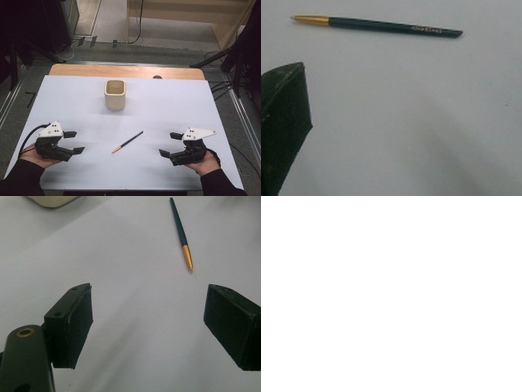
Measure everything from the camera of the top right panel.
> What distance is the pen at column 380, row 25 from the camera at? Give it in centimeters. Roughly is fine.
approx. 23 cm
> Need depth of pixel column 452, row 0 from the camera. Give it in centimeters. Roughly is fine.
approx. 23 cm
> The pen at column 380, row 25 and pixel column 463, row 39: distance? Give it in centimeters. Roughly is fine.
approx. 7 cm
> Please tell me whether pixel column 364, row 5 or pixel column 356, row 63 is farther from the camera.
pixel column 364, row 5
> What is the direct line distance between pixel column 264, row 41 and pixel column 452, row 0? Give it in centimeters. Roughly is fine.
approx. 16 cm
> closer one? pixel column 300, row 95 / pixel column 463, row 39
pixel column 300, row 95
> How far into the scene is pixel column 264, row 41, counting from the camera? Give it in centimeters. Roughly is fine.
approx. 25 cm
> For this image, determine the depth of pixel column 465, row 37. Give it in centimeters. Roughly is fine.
approx. 21 cm
